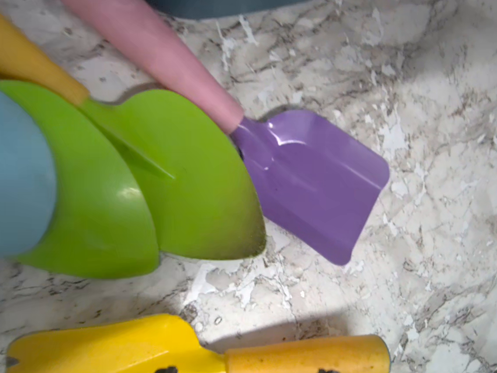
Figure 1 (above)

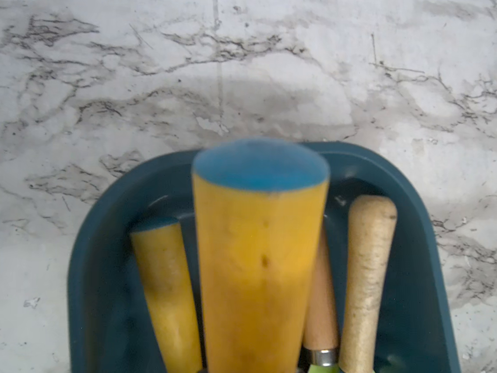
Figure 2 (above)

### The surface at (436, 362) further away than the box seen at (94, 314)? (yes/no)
Yes.

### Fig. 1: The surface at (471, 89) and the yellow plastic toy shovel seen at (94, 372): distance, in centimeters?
33.7cm.

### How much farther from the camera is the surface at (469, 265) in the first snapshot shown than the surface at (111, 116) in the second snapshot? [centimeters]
6.6cm.

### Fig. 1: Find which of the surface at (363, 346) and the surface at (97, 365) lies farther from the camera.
The surface at (363, 346).

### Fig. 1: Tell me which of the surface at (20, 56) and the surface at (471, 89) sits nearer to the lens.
The surface at (20, 56).

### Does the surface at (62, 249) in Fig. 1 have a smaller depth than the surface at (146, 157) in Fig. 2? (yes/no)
Yes.

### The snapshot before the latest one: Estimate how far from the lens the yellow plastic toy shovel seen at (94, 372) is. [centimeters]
13.3cm.

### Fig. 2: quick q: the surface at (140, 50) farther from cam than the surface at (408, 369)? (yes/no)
Yes.

